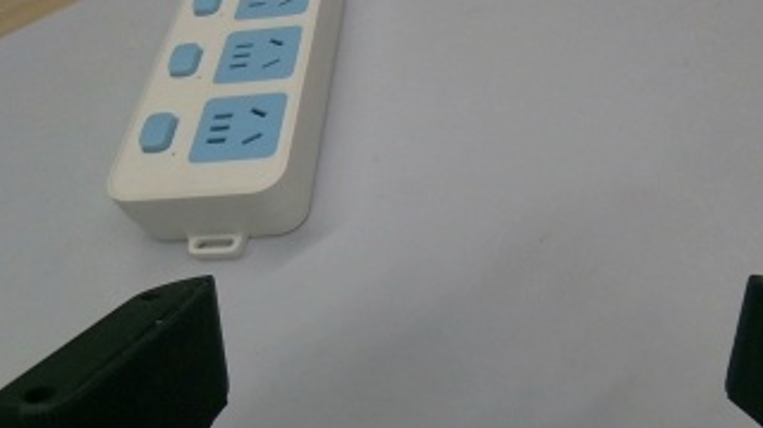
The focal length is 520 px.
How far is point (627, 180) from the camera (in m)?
0.20
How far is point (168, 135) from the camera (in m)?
0.20
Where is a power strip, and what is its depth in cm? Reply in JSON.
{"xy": [216, 161], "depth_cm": 18.9}
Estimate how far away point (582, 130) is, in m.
0.21
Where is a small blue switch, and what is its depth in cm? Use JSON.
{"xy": [161, 125], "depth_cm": 19.9}
